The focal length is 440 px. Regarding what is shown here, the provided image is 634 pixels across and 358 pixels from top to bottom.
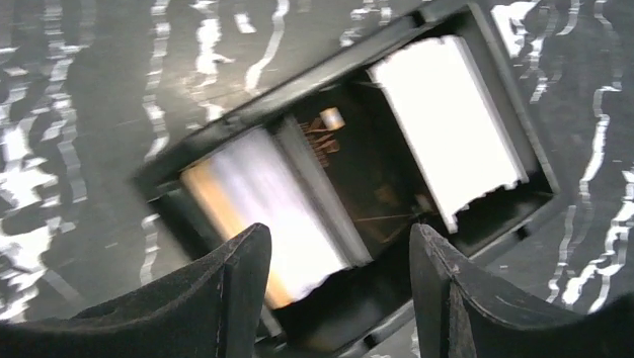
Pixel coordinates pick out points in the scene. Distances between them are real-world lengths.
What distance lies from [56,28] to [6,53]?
0.026 metres

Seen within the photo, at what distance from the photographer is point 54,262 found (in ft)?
0.803

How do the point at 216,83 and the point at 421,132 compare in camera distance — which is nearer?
the point at 421,132

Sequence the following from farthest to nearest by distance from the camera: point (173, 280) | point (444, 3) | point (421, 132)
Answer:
point (421, 132) > point (444, 3) > point (173, 280)

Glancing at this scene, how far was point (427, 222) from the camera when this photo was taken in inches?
9.47

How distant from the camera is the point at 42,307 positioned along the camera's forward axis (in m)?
0.247

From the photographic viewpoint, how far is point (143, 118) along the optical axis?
0.244 metres

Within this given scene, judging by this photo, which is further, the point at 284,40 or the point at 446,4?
the point at 284,40

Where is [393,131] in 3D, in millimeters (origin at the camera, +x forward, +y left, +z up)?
(217, -38, 23)

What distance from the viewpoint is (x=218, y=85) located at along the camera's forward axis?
24.8 cm

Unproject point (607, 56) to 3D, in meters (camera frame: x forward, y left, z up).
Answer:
(0.287, -0.203, 0.086)

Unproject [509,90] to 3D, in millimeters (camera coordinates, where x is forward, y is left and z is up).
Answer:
(198, -91, 42)

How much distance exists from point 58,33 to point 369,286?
0.202m

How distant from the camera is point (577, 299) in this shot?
1.009ft

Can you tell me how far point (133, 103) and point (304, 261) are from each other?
123 millimetres

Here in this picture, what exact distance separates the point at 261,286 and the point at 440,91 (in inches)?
5.02

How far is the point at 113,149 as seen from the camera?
24.3 centimetres

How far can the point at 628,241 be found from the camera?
1.016 ft

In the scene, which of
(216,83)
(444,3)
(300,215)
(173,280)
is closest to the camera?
(173,280)

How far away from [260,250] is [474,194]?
128mm

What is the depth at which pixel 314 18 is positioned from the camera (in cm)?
25.2

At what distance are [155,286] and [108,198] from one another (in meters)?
0.171
